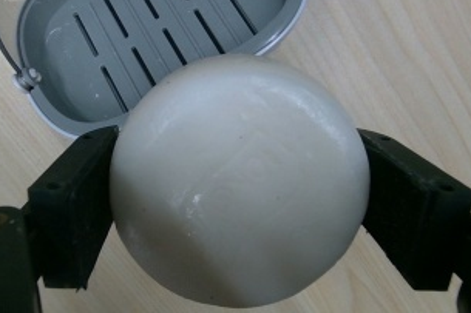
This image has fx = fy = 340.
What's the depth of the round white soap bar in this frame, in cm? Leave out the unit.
7.6
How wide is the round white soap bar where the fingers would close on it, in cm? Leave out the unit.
6.2
